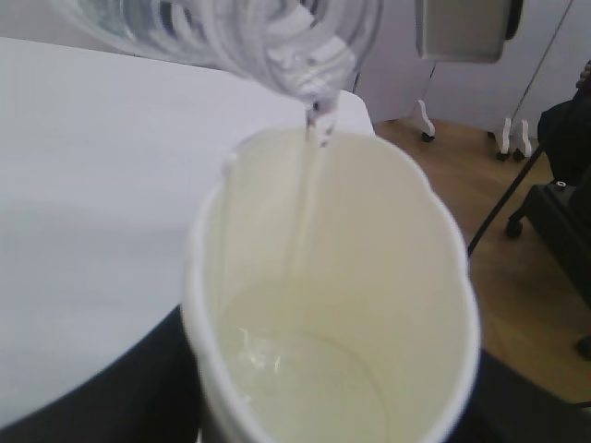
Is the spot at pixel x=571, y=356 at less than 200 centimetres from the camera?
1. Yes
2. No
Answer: 1.
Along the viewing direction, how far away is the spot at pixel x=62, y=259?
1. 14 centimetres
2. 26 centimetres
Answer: 2.
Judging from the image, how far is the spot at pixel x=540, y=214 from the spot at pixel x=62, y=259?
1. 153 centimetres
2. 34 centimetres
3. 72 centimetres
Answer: 2.
